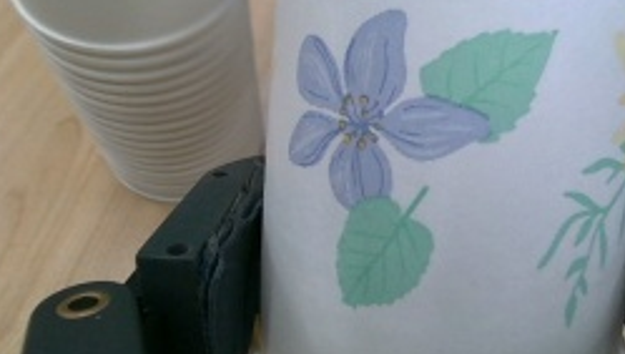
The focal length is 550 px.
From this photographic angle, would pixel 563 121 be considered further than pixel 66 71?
No

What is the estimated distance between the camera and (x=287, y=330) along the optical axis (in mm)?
80

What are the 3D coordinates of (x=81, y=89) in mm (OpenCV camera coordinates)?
(-76, -29, 192)

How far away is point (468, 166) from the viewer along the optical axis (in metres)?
0.064

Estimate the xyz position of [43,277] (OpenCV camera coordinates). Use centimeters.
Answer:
(-10.7, 4.1, 23.2)

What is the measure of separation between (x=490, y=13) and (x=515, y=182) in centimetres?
2.0

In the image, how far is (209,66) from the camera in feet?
0.623

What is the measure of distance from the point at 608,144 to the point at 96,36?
14.8 centimetres

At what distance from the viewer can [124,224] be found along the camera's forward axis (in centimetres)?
24.5

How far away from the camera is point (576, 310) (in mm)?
68

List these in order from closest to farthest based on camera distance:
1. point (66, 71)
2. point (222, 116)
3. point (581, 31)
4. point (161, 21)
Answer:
point (581, 31) → point (161, 21) → point (66, 71) → point (222, 116)

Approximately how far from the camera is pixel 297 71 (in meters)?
0.074

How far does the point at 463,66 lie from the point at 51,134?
0.812 ft

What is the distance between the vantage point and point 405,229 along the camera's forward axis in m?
0.067

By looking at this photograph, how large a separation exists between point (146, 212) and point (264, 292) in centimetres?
17.4

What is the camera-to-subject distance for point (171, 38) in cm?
17.3

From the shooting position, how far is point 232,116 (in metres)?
0.222

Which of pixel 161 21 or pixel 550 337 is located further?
pixel 161 21

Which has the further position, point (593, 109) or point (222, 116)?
point (222, 116)

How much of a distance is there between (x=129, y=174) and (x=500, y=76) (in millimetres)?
202

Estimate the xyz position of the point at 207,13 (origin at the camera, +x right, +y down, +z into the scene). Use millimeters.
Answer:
(-32, -50, 175)

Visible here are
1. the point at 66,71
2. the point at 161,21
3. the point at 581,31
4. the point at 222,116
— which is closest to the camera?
the point at 581,31
